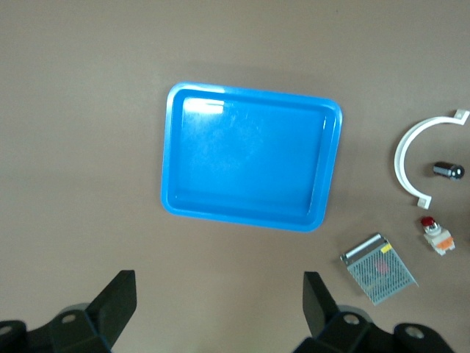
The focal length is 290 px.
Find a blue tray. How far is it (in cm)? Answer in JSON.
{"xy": [250, 154], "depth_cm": 58.3}
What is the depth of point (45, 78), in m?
0.570
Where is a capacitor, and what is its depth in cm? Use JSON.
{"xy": [451, 170], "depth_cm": 52.6}
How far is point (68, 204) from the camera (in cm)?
62.4
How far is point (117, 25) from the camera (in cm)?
54.3
